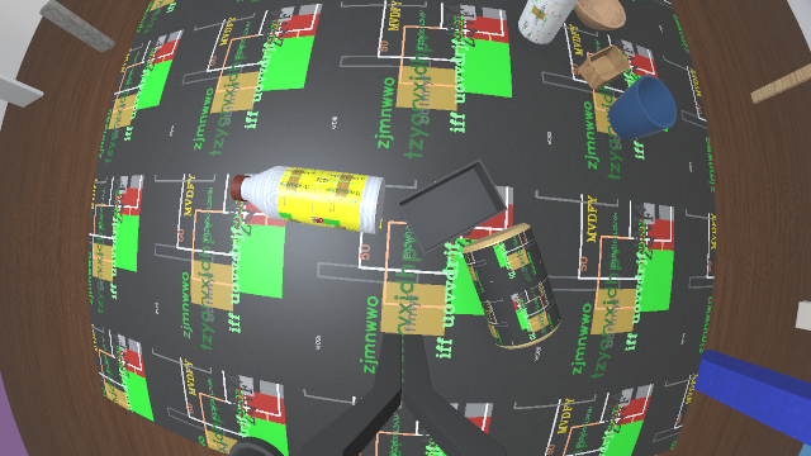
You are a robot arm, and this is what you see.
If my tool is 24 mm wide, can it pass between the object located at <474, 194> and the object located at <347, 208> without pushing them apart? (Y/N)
N
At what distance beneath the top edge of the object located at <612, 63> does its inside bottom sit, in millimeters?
29 mm
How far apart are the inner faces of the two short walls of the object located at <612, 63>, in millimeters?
64 mm
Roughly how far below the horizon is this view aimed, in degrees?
87°
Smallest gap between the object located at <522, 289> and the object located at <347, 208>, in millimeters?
88 mm
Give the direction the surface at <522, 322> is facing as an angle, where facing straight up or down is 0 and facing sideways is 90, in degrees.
17°
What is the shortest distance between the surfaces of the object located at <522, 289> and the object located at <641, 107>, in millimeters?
194 mm
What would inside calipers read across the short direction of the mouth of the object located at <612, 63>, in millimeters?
36 mm
